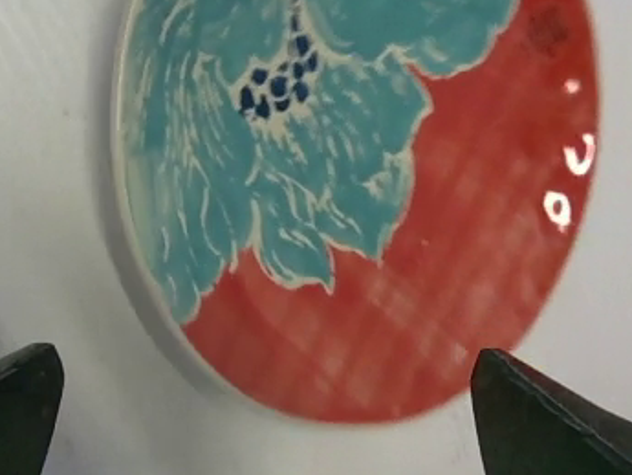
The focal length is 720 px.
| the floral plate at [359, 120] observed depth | 0.27 meters |
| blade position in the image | not visible |
